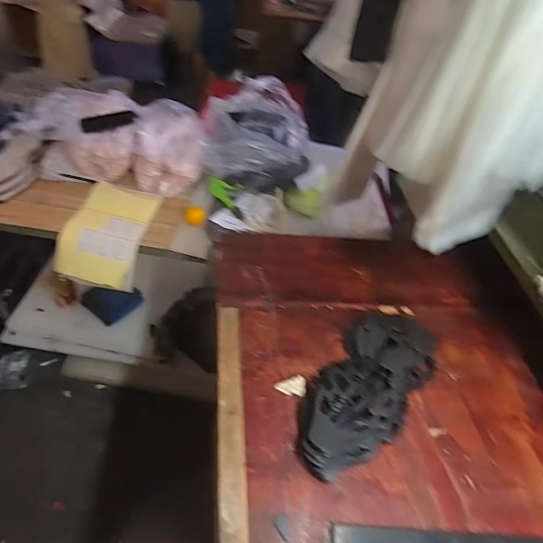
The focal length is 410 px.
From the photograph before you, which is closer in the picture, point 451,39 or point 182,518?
point 451,39

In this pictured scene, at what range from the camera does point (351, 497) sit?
56.6cm

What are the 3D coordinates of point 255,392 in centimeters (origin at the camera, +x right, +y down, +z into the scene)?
(-2.8, 17.5, 62.7)

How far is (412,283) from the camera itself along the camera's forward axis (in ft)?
2.738

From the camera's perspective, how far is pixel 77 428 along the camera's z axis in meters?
1.328

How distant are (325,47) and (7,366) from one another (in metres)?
1.426

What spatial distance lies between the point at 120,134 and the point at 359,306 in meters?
0.869

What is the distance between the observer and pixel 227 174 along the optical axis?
3.884ft

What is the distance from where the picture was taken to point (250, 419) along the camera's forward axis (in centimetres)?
59.8

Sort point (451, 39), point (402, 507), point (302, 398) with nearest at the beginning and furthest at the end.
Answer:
point (451, 39) → point (402, 507) → point (302, 398)

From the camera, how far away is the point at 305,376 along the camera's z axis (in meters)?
0.673

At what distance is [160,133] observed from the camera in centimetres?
120.8

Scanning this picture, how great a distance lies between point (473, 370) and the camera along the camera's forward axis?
2.405ft

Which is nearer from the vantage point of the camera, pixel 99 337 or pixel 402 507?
pixel 402 507

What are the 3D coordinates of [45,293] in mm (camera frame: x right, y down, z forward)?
(-781, 72, 1343)

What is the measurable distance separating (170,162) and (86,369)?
82.3 centimetres

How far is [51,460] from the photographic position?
1.261 metres

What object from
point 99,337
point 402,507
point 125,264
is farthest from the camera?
point 99,337

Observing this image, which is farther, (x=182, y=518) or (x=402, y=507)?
(x=182, y=518)

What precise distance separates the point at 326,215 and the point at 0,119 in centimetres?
213.7

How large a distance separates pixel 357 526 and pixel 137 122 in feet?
3.710

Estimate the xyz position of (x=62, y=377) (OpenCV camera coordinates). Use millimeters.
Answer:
(-768, 381, 1449)

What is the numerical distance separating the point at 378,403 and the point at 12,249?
1312 mm
